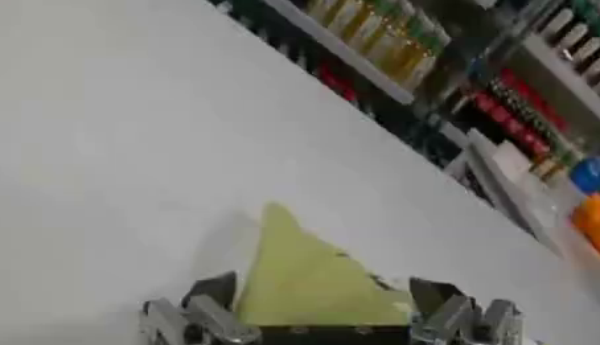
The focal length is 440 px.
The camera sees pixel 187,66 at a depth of 0.39 m.
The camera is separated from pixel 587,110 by 1.69 m.
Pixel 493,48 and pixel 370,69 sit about 0.34 m from each other.
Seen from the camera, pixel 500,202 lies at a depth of 1.06 m.
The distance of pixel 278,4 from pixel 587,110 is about 1.29 m.
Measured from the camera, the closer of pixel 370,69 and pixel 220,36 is pixel 220,36.
